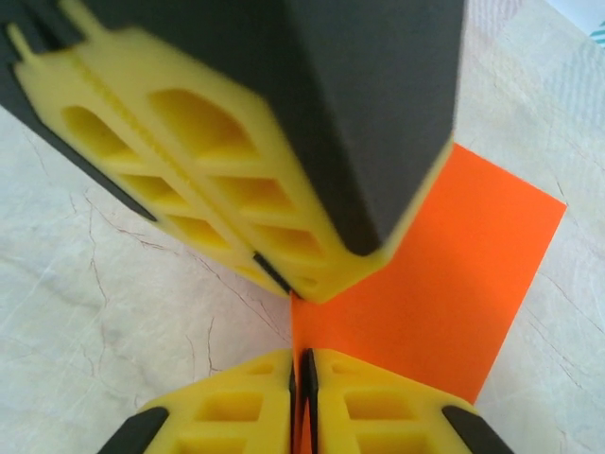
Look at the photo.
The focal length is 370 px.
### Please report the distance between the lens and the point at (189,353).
11.4 centimeters.

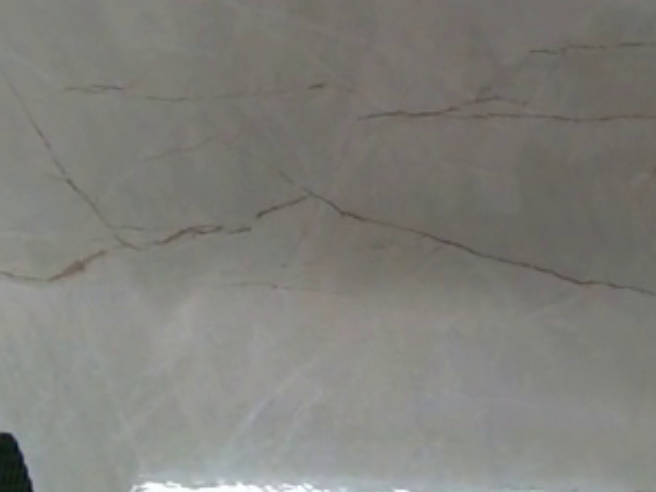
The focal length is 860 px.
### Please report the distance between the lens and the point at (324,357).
14.4 centimeters.

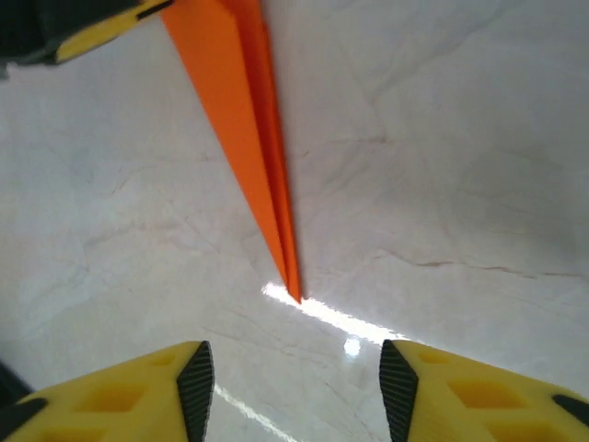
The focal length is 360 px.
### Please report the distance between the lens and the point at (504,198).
12.9 centimeters.

